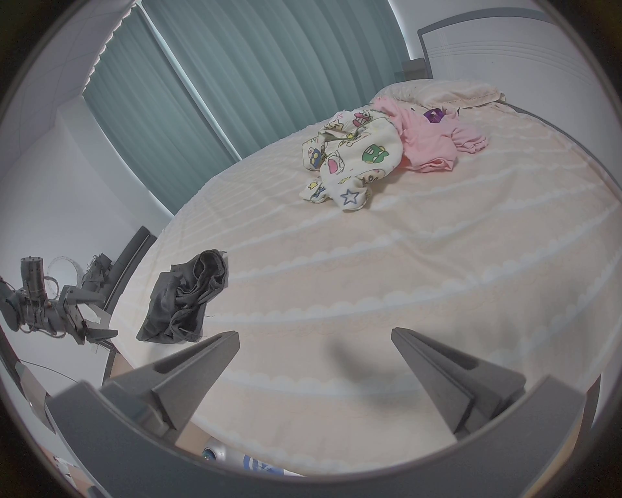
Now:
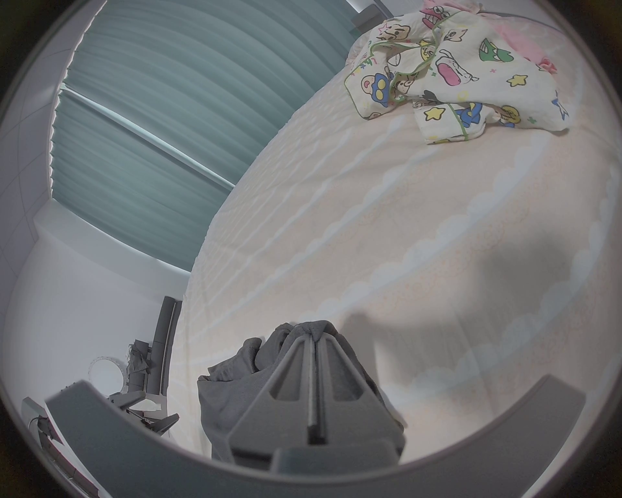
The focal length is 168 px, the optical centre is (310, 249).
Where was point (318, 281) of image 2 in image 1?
[236, 238]
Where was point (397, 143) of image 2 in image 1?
[298, 192]
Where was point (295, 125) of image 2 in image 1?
[297, 141]
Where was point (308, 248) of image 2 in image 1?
[241, 224]
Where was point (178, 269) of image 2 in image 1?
[164, 207]
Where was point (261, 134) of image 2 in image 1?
[281, 127]
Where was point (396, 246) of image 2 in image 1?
[260, 233]
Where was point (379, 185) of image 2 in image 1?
[276, 209]
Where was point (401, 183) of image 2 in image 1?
[280, 211]
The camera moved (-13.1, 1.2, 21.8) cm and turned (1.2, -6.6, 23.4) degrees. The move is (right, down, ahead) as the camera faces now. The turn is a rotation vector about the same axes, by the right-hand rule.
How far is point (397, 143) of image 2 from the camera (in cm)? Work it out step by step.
Same point in image 1: (298, 192)
Lens distortion: too large to triangulate
Depth by eye ≈ 15.7 cm
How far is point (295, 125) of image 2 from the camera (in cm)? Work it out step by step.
Same point in image 1: (297, 141)
Lens distortion: too large to triangulate
Depth by eye ≈ 59.8 cm
